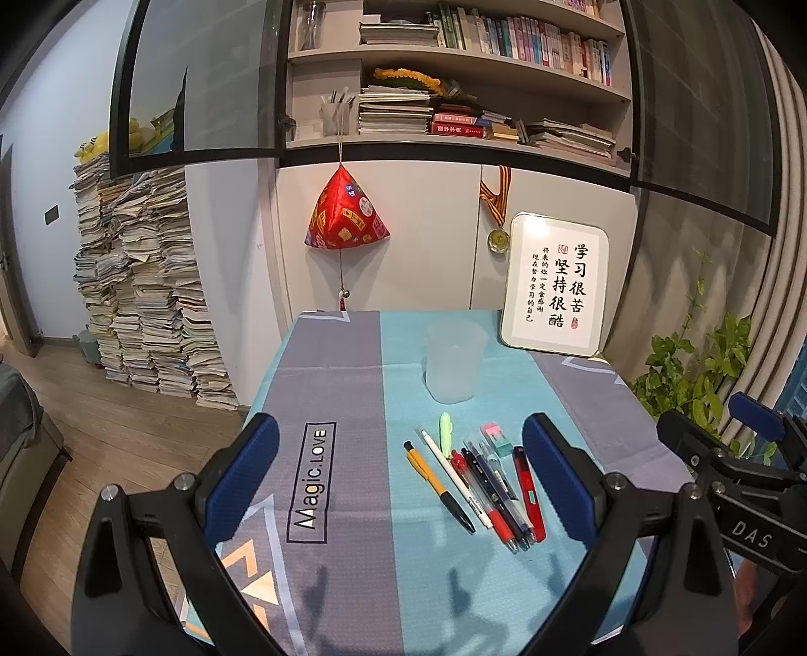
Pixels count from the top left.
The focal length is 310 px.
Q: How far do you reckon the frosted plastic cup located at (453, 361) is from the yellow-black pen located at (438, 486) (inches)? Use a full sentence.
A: Measured point to point, the frosted plastic cup located at (453, 361) and the yellow-black pen located at (438, 486) are 5.9 in apart.
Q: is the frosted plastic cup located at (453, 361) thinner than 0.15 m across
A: Yes
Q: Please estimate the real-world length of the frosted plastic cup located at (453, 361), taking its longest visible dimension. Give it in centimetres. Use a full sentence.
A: Along its longest axis, the frosted plastic cup located at (453, 361) measures 11.9 cm.
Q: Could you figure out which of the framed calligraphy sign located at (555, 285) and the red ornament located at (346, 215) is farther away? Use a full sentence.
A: Measured from the camera, the farther of the framed calligraphy sign located at (555, 285) and the red ornament located at (346, 215) is the red ornament.
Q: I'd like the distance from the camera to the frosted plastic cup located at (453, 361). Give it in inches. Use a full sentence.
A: The frosted plastic cup located at (453, 361) lies at roughly 14.6 in from the camera.
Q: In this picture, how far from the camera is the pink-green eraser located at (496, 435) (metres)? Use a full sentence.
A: The range from the camera to the pink-green eraser located at (496, 435) is 0.342 m.
